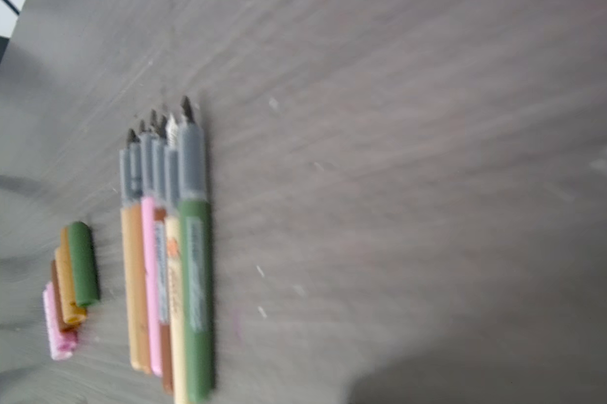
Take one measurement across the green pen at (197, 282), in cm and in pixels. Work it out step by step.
Real size ≈ 12.2 cm
Opposite edges: (189, 100), (203, 401)
Size in the image = √((203 − 189)² + (401 − 100)²) = 301 px
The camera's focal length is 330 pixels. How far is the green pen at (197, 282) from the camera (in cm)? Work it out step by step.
Depth = focal length × real size ÷ size in the image = 330 × 12.2 ÷ 301 = 13.4 cm
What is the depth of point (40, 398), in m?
0.336
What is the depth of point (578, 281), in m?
0.065
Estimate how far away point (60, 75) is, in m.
0.301
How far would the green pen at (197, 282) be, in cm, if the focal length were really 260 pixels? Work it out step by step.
Depth = focal length × real size ÷ size in the image = 260 × 12.2 ÷ 301 = 10.5 cm
